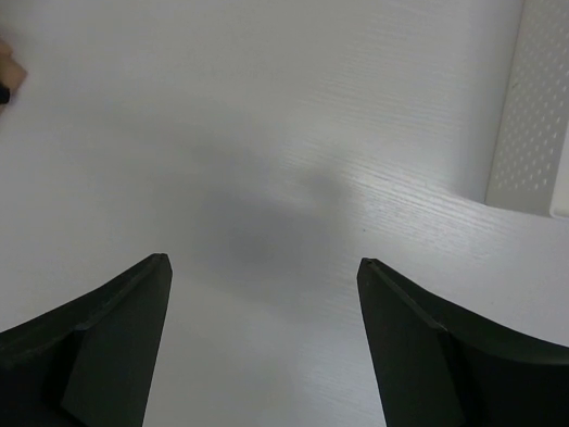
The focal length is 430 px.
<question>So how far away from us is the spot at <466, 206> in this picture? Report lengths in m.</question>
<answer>roughly 0.344m</answer>
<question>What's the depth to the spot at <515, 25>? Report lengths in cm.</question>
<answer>roughly 33.0cm</answer>
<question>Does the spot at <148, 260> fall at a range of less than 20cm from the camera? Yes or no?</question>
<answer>yes</answer>
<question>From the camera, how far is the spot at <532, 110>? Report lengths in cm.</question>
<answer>roughly 28.6cm</answer>
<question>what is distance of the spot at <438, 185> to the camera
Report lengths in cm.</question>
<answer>roughly 34.4cm</answer>
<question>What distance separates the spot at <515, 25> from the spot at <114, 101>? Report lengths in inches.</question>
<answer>roughly 13.0in</answer>
